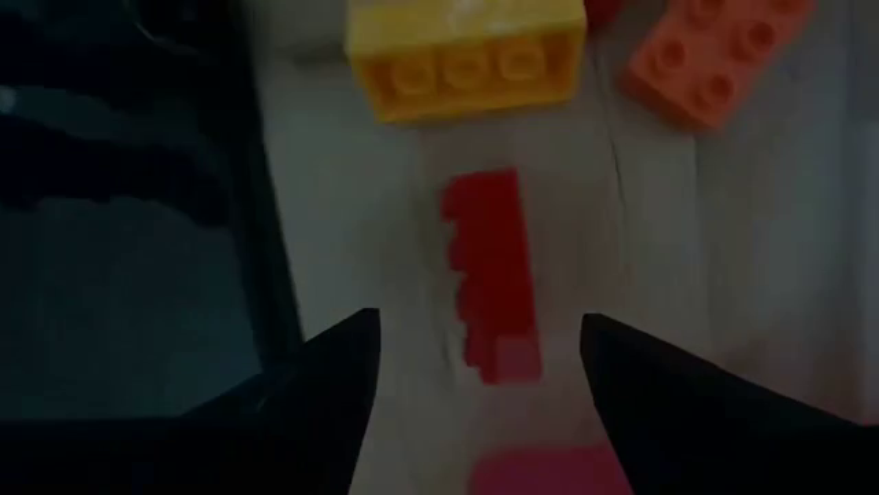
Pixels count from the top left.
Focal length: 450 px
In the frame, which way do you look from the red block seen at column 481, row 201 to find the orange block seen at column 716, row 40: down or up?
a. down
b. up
b
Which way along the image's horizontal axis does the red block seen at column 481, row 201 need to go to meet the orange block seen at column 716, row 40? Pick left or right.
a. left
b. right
b
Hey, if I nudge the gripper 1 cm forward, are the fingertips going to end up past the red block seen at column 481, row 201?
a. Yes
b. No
b
